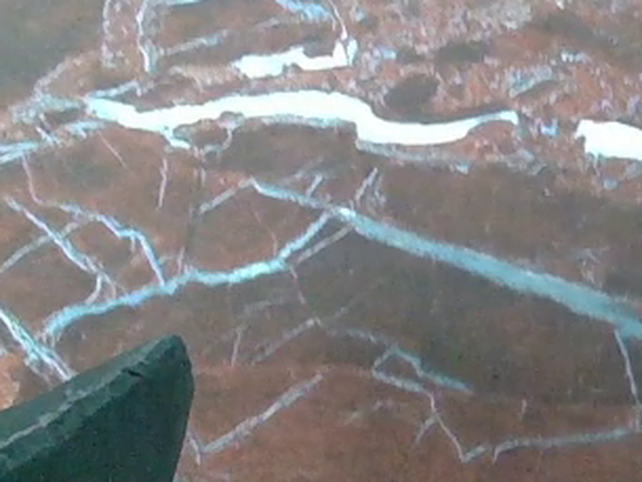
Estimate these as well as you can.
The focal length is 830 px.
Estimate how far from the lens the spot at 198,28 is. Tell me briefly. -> In camera coordinates, the spot at 198,28 has a depth of 26.3 cm.
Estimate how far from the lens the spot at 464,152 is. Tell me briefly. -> In camera coordinates, the spot at 464,152 has a depth of 23.1 cm.
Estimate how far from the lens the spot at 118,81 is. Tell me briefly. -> In camera coordinates, the spot at 118,81 has a depth of 25.7 cm.
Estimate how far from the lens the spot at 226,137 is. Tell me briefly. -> In camera coordinates, the spot at 226,137 has a depth of 24.3 cm.
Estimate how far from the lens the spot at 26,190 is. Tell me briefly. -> In camera coordinates, the spot at 26,190 has a depth of 24.3 cm.
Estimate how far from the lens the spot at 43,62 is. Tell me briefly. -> In camera coordinates, the spot at 43,62 has a depth of 26.4 cm.
